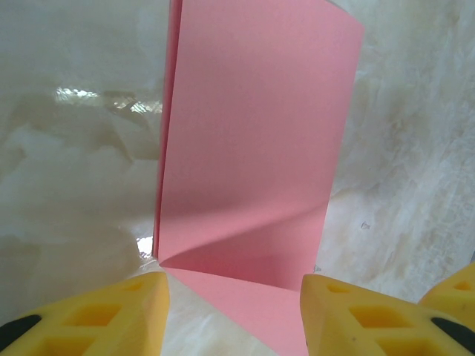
Compute the depth of the paper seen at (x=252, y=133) in camera coordinates. Give it in cm. Number only.
11.4
Homework: given the wrist camera view, must the robot's hand move up or down to point directly at the paper?
up
Tell me the sideways offset of the paper relative to the end effector. Give it in cm.
0.7 to the right
